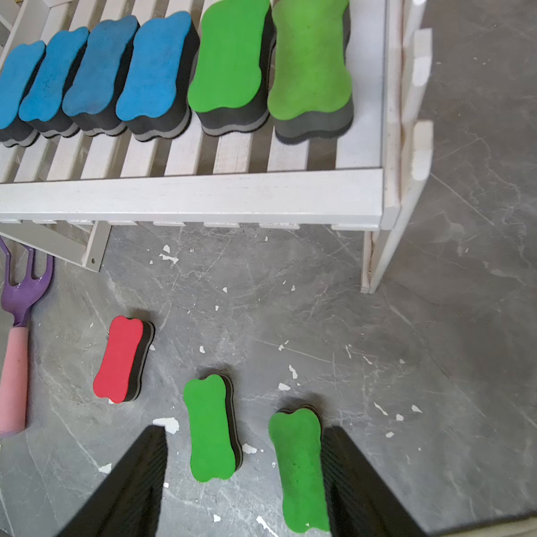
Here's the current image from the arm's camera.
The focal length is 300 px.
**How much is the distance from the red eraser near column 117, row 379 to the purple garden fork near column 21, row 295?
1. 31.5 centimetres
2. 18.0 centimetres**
2

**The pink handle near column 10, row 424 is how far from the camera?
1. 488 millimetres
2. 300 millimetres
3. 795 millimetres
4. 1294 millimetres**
2

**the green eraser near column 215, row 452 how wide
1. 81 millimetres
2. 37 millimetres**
2

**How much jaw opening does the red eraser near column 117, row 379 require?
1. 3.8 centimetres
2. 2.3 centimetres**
1

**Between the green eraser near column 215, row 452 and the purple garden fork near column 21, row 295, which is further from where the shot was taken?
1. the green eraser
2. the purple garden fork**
2

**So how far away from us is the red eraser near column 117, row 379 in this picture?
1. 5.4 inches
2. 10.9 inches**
2

